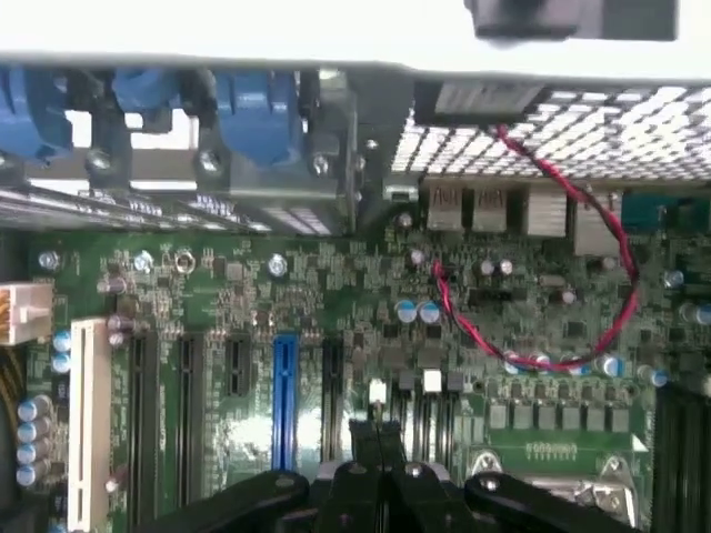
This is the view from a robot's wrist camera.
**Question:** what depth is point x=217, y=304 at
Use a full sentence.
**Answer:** Seen from the camera, point x=217, y=304 lies at a depth of 0.190 m.

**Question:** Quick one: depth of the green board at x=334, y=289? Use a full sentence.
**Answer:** In this image, the depth of the green board at x=334, y=289 is roughly 0.190 m.

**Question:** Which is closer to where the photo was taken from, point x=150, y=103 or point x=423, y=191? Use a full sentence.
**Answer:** Looking at point x=150, y=103 and point x=423, y=191, the camera sits closer to point x=150, y=103.

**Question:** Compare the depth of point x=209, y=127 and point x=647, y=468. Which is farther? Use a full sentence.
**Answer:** When point x=209, y=127 and point x=647, y=468 are compared by camera distance, the farther is point x=647, y=468.

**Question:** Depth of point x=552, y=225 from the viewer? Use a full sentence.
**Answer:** Point x=552, y=225 has a depth from the camera of 0.160 m.

